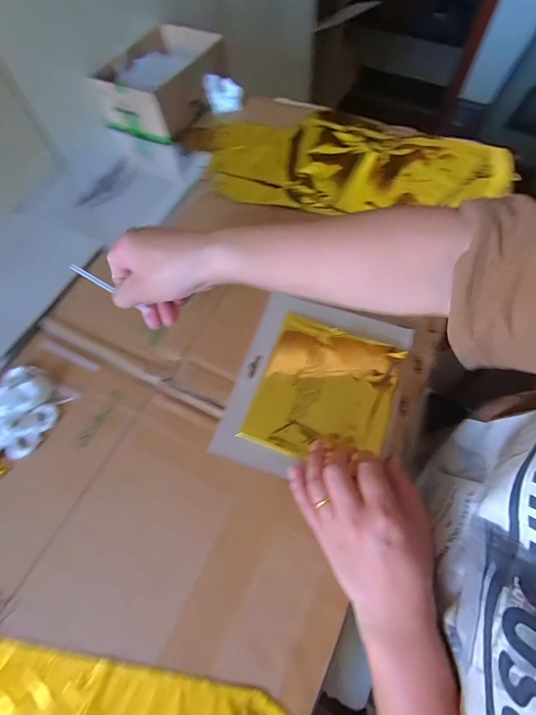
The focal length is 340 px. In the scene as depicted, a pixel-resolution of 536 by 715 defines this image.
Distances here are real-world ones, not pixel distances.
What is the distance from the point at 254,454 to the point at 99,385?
0.600 ft

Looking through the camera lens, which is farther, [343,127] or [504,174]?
[343,127]

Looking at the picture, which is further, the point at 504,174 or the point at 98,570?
the point at 504,174

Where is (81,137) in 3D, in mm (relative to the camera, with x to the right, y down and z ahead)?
(-297, -351, 535)

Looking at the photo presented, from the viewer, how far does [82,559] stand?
0.282 meters

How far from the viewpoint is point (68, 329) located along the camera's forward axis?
394 millimetres

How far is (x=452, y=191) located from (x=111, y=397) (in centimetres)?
51.7

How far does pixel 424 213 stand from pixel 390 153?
32.9 centimetres

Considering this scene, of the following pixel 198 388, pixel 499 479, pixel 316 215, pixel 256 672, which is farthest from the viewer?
pixel 316 215

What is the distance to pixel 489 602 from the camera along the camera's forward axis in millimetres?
197

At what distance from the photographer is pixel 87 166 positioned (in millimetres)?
534

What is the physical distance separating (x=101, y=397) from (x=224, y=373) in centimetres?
13.2

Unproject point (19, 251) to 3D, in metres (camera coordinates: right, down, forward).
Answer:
(-0.364, -0.155, 0.490)

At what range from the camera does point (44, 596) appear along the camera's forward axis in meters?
0.275

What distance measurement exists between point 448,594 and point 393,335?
23.8 centimetres

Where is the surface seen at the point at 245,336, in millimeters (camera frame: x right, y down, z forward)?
(-24, -22, 366)

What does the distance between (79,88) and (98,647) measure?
2.368 feet

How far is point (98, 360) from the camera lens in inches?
14.71

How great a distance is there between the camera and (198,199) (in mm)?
469

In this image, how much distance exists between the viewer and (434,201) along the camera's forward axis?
469 millimetres

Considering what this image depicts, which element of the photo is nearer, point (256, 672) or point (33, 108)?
point (256, 672)

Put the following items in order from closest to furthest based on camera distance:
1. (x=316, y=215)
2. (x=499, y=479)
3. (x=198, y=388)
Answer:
(x=499, y=479) < (x=198, y=388) < (x=316, y=215)

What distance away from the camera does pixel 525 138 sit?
1378 millimetres
